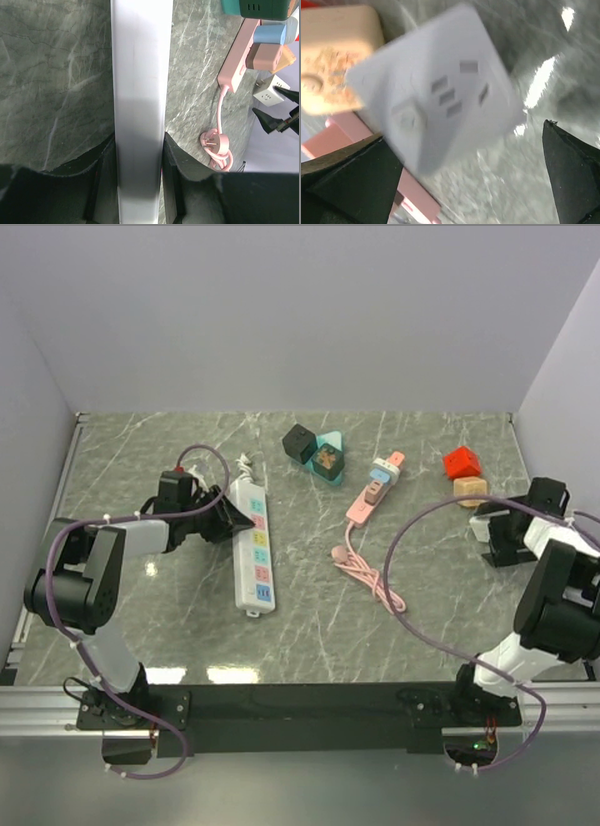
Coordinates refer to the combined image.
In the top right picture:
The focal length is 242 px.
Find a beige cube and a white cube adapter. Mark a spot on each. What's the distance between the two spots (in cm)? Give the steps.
Beige cube: pixel (331, 53), depth ≈ 14.3 cm
White cube adapter: pixel (439, 108), depth ≈ 10.3 cm
Gap across the image ≈ 7.9 cm
Depth gap = 14.3 − 10.3 = 4.0 cm
Total distance = √(gap across the image² + depth gap²) = √(7.9² + 4.0²) = 8.9 cm
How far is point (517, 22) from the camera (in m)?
0.133
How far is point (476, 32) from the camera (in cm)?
9.8
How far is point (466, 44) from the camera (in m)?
0.099
